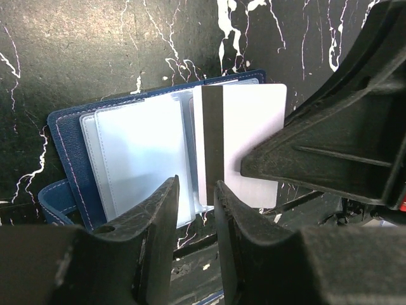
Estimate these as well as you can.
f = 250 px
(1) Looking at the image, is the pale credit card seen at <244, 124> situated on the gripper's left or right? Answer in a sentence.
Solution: To reach the pale credit card seen at <244, 124>, the hand has to go right.
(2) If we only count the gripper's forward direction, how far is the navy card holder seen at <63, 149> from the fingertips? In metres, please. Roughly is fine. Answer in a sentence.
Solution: Moving straight along its axis, the tool tip reaches the level of the navy card holder seen at <63, 149> after 0.01 metres.
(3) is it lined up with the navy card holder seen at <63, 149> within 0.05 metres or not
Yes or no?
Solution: No.
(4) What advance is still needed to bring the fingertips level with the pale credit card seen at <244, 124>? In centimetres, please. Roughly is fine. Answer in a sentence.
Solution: In the gripper's forward direction, the gap from the tips to the pale credit card seen at <244, 124> measures 3 centimetres.
